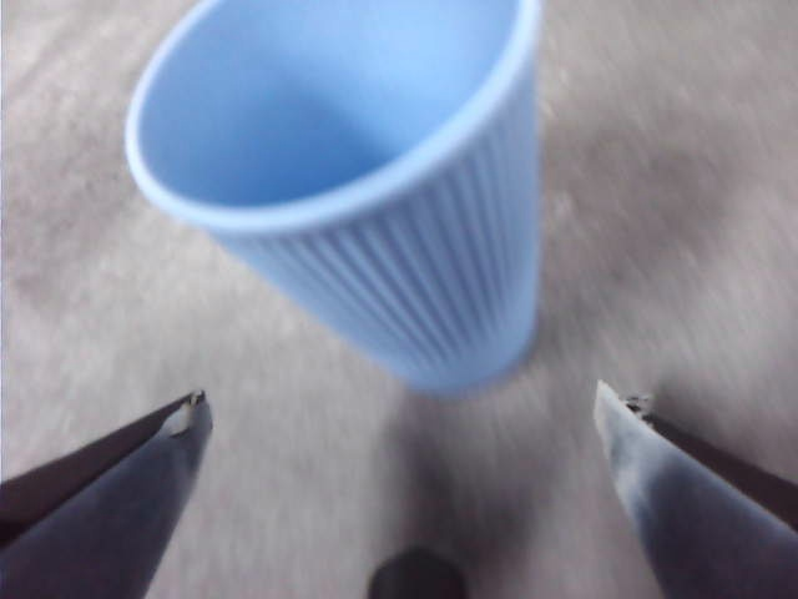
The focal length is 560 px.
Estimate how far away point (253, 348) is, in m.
0.211
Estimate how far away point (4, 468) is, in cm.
22.0
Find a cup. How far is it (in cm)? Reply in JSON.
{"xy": [375, 212], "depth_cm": 8.0}
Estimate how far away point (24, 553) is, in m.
0.074
